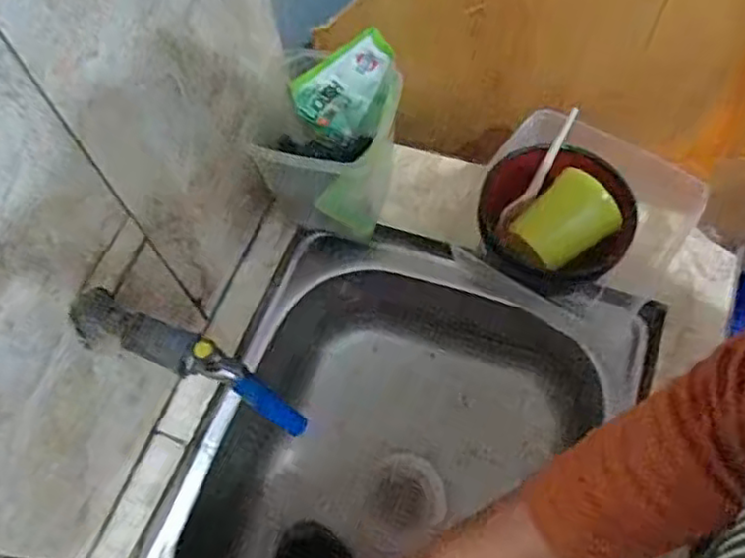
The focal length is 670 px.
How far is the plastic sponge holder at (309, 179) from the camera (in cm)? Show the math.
Edge pixels: (392, 69), (352, 239)
Physical size ≈ 17.8 cm
Apparent size = √((392 − 352)² + (239 − 69)²) = 175 px
Depth = focal length × physical size / apparent size = 670 × 17.8 / 175 = 68.1 cm
